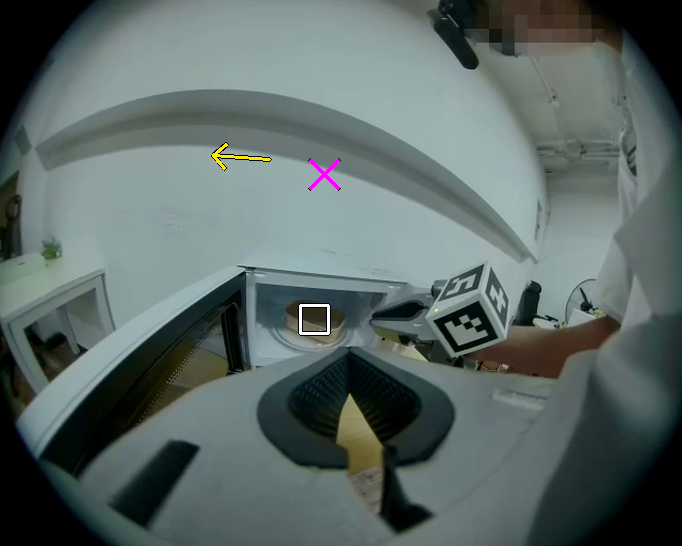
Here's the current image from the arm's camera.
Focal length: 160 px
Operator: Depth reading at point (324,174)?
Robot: 24.0 in
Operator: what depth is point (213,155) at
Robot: 17.7 in
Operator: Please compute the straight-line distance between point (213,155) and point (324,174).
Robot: 18.5 in
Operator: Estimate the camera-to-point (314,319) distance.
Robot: 16.4 in
